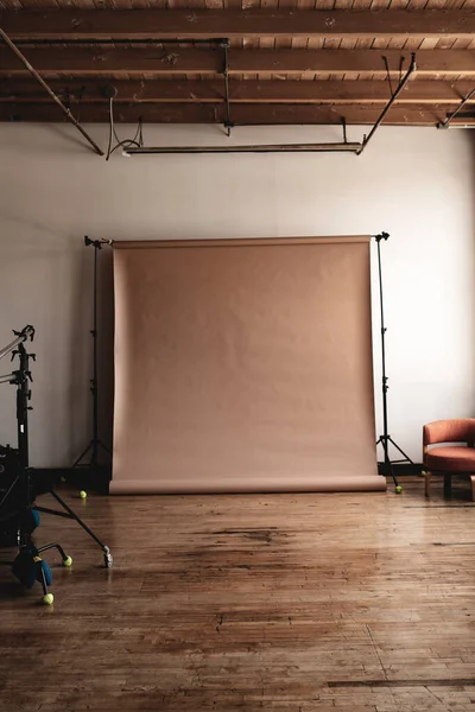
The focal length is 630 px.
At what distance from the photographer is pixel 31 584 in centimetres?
354

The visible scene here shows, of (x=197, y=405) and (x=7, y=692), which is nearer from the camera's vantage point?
(x=7, y=692)

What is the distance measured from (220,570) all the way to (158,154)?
4.38m

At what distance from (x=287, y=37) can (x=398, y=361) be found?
328 cm

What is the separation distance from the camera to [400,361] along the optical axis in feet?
21.3

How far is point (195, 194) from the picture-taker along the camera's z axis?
652cm

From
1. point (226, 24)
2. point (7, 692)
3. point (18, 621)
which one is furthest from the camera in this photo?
point (226, 24)

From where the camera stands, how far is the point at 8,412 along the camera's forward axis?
648cm

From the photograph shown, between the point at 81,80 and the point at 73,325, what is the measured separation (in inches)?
94.1

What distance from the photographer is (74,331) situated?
649 cm

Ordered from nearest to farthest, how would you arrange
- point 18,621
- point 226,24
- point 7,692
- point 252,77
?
point 7,692 < point 18,621 < point 226,24 < point 252,77

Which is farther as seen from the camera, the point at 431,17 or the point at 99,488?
the point at 99,488

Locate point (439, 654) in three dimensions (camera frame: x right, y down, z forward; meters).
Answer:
(0.89, 1.31, 2.75)

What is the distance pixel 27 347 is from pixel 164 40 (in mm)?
3252

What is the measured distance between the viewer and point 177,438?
6.12 metres

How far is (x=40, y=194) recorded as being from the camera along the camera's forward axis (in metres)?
6.51

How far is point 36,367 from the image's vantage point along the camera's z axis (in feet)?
21.3

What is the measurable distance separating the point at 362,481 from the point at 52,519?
2800 millimetres

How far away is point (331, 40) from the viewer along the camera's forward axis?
525cm

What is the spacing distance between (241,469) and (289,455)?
0.48m

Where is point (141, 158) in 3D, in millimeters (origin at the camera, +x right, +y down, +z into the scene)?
(-994, -2057, 6512)

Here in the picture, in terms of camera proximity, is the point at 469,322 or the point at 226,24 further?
the point at 469,322

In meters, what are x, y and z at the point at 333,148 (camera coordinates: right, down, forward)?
(0.94, -2.04, 6.15)
